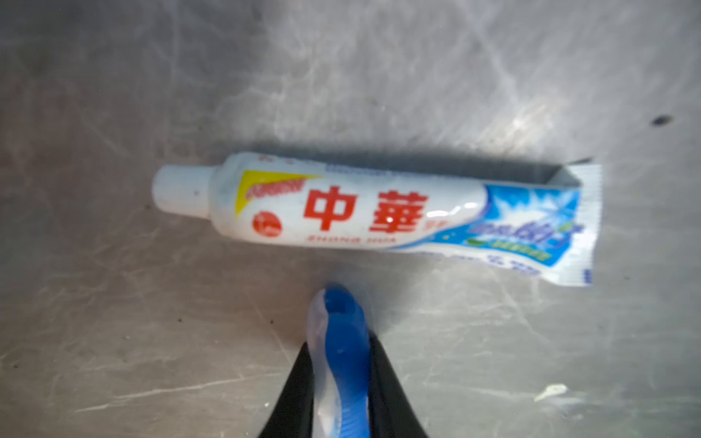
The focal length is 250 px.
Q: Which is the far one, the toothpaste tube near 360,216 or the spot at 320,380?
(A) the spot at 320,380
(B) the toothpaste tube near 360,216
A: A
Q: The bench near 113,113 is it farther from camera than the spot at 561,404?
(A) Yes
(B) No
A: B
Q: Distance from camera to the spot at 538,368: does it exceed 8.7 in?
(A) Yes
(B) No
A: B
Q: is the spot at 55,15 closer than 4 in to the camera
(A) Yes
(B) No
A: A
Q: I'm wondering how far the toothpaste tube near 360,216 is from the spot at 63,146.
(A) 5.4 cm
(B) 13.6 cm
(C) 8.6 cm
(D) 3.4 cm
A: C
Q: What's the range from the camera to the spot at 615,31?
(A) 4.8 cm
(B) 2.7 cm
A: A
